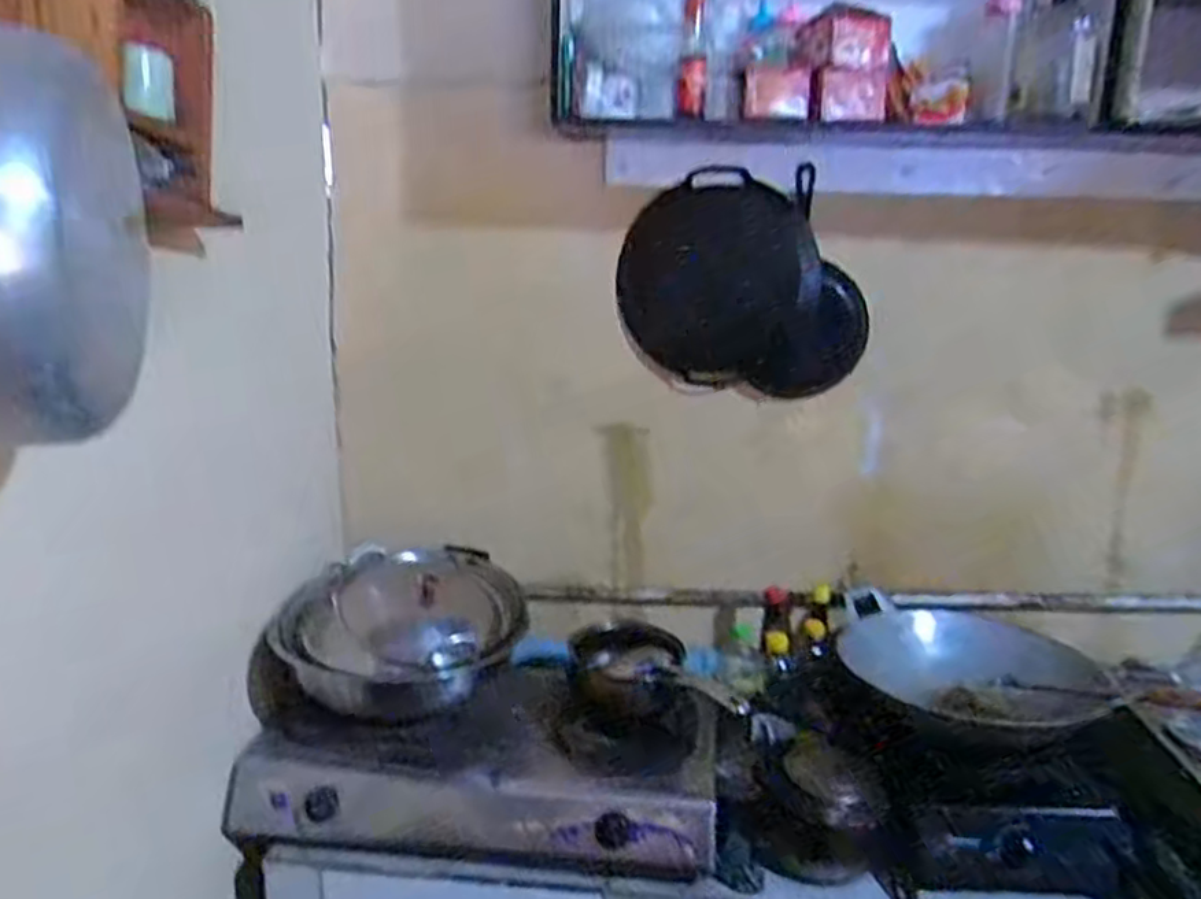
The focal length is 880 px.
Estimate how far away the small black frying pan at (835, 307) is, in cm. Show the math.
Endpoints: (812, 164), (752, 397)
Real size ≈ 39.7 cm
Size in pixels = √((812 - 752)² + (397 - 164)²) = 241 px
Distance from the camera = focal length · real size / size in pixels = 880 · 39.7 / 241 = 145.0 cm
